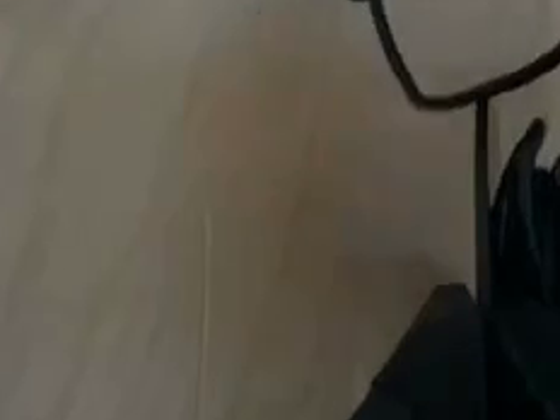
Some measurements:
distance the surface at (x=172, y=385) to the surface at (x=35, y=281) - 3 cm.
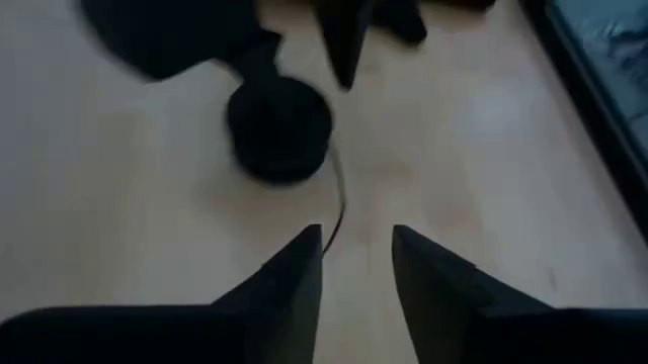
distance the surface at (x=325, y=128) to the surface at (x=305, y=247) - 15 cm.
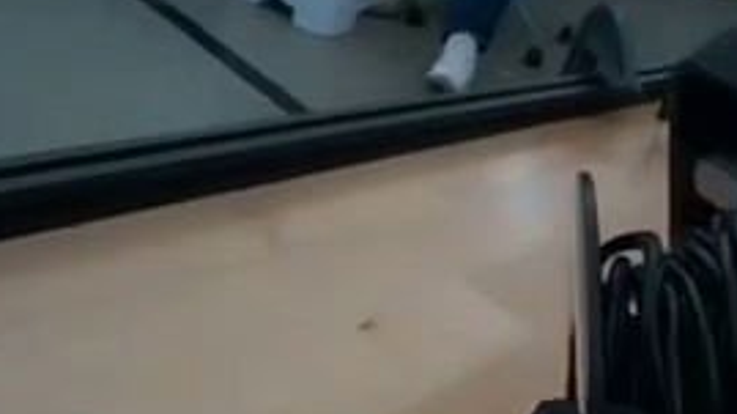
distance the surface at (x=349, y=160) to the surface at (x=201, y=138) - 7 cm.
